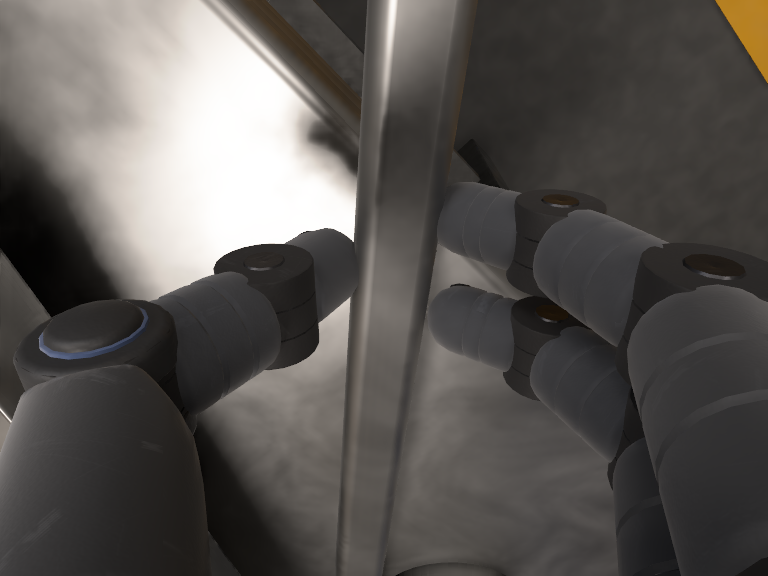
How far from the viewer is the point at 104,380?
0.081 meters

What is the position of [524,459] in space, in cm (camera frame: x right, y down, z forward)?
(7.1, 8.7, 25.9)

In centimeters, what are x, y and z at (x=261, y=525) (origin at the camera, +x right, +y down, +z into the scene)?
(-7.0, 13.6, 29.0)

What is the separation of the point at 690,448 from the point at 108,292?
22.5cm

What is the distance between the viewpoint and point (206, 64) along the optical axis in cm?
17.6

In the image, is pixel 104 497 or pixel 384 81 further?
pixel 384 81

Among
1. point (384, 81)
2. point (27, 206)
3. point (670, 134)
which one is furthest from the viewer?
point (670, 134)

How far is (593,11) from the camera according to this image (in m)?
0.902

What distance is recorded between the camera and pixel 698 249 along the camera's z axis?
0.312ft

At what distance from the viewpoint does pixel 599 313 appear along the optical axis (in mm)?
100

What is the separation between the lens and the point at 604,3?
0.895m

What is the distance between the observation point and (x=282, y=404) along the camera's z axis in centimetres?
24.7

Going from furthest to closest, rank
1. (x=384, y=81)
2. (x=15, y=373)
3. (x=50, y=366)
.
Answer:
(x=15, y=373)
(x=384, y=81)
(x=50, y=366)

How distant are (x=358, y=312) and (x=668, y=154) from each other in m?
1.069

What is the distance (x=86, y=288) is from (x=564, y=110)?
37.87 inches

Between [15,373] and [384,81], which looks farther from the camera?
[15,373]

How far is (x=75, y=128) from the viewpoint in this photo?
0.188m

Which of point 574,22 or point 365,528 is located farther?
point 574,22

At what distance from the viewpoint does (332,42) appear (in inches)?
28.12

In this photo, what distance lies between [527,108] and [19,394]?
981 millimetres

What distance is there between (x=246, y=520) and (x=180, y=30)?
0.815ft

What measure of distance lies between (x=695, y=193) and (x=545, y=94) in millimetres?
385

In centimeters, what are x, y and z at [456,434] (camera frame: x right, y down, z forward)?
(3.6, 7.3, 25.2)
